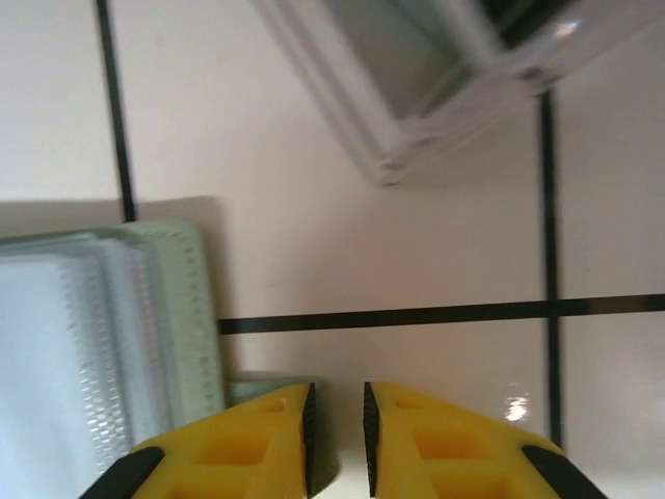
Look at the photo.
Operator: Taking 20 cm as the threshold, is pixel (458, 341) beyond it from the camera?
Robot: no
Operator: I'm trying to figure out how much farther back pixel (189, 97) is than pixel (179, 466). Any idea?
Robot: 4 cm
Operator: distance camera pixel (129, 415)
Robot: 9 cm
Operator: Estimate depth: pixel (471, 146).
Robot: 9 cm
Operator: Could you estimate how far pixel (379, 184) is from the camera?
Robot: 9 cm
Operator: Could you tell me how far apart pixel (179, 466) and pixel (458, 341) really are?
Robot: 7 cm
